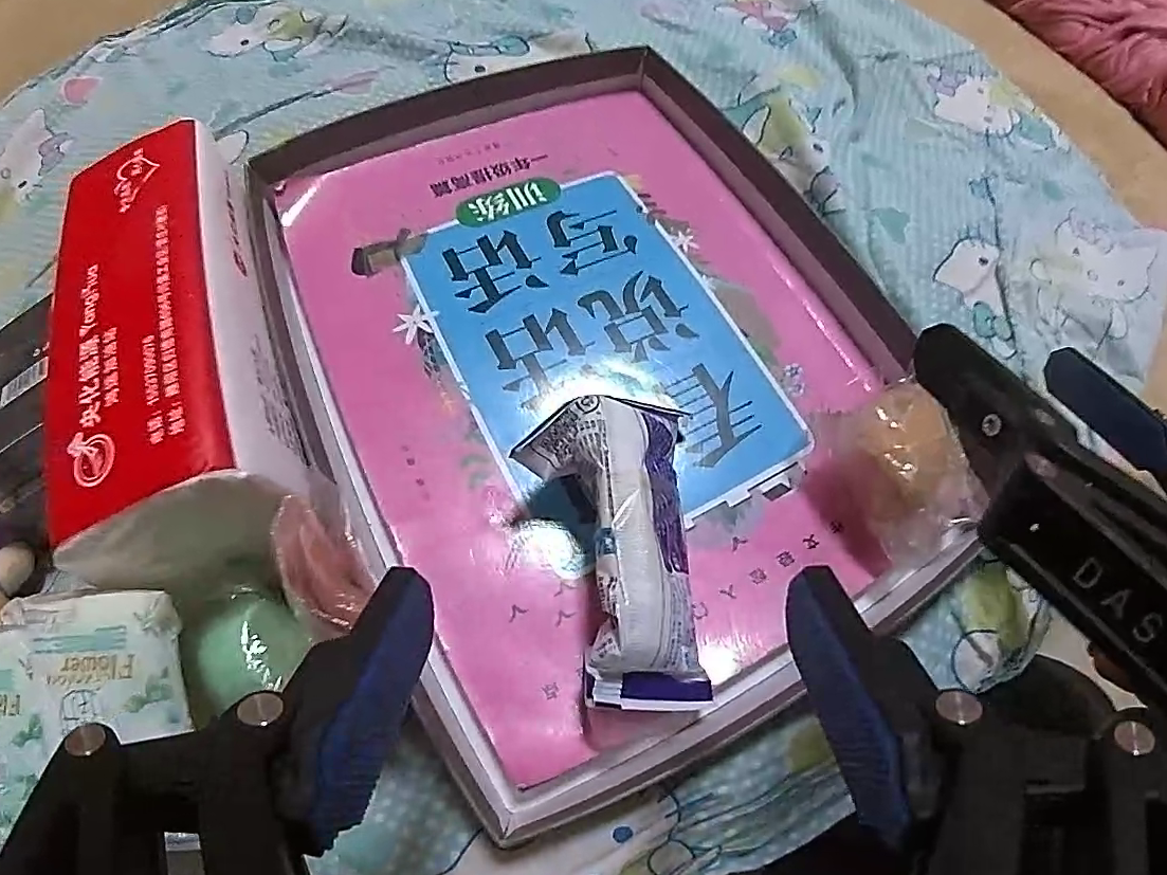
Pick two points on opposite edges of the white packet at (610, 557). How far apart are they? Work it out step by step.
Actual size ≈ 9.8 cm
Edge pixels: (596, 396), (624, 709)
Size in the image = √((624 − 596)² + (709 − 396)²) = 314 px
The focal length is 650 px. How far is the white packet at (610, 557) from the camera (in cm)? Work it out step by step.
Distance from the camera = focal length × actual size ÷ size in the image = 650 × 9.8 ÷ 314 = 20.3 cm
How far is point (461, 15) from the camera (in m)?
0.381
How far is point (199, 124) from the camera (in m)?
0.213
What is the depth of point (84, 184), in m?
0.189
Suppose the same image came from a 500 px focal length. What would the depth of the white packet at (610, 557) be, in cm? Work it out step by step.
Distance from the camera = focal length × actual size ÷ size in the image = 500 × 9.8 ÷ 314 = 15.6 cm
